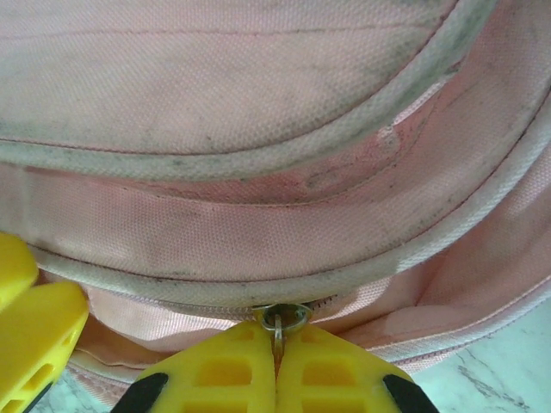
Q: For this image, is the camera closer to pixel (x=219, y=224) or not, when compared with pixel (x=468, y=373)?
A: Yes
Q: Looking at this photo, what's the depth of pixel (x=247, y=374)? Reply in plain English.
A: It's 6.9 centimeters away.
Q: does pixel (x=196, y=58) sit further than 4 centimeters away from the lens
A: Yes
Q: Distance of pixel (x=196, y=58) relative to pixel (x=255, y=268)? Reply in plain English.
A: Straight line: 5.3 centimeters.
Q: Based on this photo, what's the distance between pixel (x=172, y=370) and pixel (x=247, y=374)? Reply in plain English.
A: Just about 1.5 centimeters.
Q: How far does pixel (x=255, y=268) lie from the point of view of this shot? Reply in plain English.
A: The depth is 8.5 centimeters.
